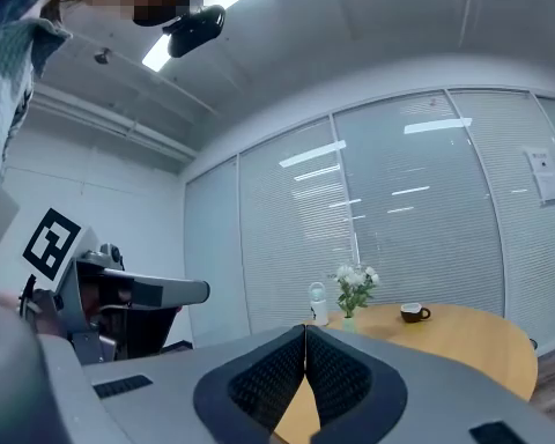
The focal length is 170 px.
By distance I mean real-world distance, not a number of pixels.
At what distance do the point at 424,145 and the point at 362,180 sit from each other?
0.56m

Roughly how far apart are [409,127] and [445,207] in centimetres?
68.2

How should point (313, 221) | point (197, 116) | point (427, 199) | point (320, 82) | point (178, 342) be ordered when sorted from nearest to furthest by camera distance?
1. point (427, 199)
2. point (313, 221)
3. point (320, 82)
4. point (178, 342)
5. point (197, 116)

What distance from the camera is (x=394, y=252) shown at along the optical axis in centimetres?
99.4

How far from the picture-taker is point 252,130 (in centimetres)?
191.3

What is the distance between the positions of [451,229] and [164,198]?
122.06 inches

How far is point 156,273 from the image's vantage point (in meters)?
1.97

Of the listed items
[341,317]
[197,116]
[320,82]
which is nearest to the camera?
[341,317]

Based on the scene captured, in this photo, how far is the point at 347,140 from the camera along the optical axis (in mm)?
1316

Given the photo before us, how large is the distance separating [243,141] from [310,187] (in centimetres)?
106.2

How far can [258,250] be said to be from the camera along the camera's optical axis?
1593 millimetres

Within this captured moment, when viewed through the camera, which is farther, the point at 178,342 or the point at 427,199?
the point at 178,342

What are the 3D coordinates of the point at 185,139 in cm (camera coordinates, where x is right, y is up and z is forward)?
(-150.2, 134.0, 265.1)

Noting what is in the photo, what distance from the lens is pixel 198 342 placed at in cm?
193.0

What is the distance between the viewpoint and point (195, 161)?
242.7 centimetres

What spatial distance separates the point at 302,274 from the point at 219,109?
8.511 feet

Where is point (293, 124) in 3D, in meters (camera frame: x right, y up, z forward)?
(0.127, 0.953, 1.610)

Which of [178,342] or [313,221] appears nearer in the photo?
[313,221]

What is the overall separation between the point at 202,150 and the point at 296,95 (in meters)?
1.45

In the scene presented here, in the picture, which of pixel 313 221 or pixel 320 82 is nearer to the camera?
pixel 313 221

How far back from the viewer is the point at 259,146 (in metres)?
1.82

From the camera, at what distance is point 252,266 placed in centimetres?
160.3

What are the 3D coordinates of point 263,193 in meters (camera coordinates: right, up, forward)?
(-0.139, 0.269, 1.673)
